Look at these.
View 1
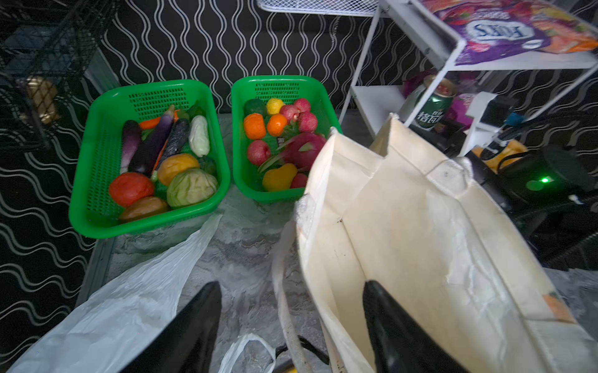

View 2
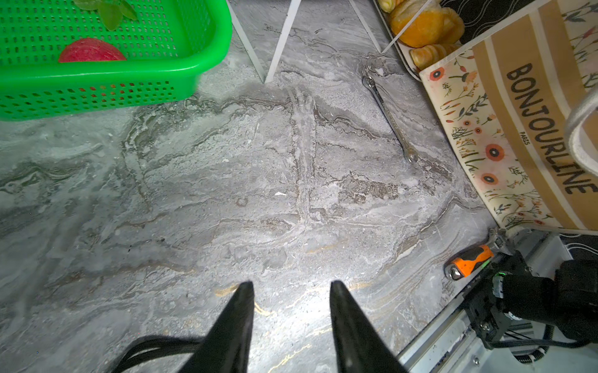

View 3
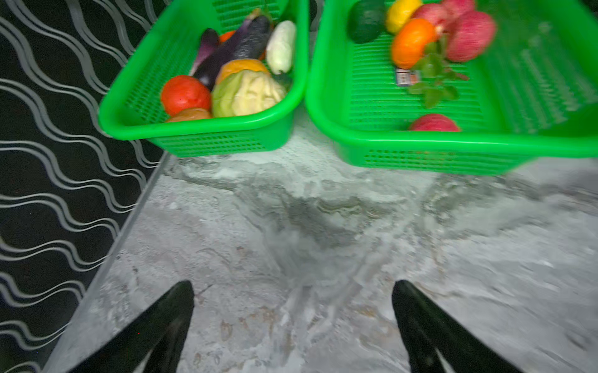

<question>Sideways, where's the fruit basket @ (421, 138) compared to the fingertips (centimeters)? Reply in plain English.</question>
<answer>For the fruit basket @ (421, 138): 10.4 cm right.</answer>
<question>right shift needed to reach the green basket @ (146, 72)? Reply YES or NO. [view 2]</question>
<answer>NO.</answer>
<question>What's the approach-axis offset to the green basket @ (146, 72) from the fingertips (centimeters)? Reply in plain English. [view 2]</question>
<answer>12.2 cm ahead.</answer>
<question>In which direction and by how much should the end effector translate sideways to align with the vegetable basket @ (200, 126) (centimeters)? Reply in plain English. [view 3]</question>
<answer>Roughly 9.6 cm left for the vegetable basket @ (200, 126).</answer>
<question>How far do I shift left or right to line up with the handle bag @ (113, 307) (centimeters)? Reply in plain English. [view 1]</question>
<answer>Looks like 22.4 cm left.</answer>
